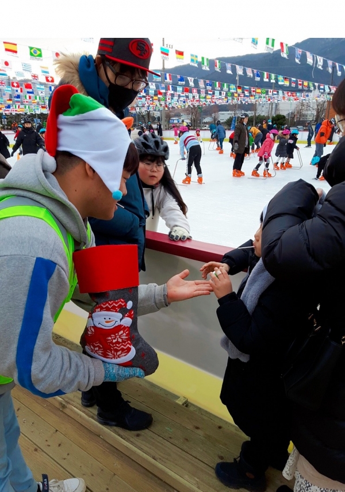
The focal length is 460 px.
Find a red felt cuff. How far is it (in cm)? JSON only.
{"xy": [107, 268], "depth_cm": 130.1}
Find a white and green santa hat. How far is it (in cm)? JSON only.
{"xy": [88, 134], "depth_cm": 119.5}
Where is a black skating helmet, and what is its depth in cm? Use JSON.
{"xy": [152, 145], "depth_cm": 239.6}
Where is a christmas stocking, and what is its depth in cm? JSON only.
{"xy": [113, 306], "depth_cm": 133.2}
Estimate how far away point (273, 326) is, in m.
1.414
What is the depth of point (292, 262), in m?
1.176
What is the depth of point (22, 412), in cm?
214.7
